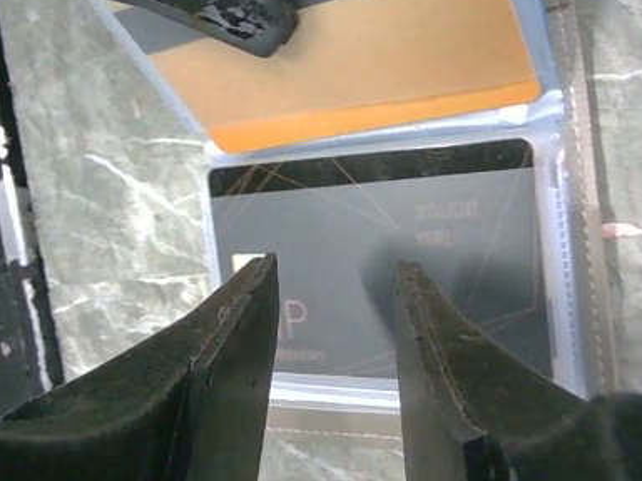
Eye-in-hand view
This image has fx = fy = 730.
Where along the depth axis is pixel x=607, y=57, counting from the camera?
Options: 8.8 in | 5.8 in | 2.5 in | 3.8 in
5.8 in
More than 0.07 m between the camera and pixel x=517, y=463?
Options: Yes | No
No
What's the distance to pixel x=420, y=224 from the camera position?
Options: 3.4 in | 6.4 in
6.4 in
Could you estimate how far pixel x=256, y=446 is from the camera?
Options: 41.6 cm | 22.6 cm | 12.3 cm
12.3 cm
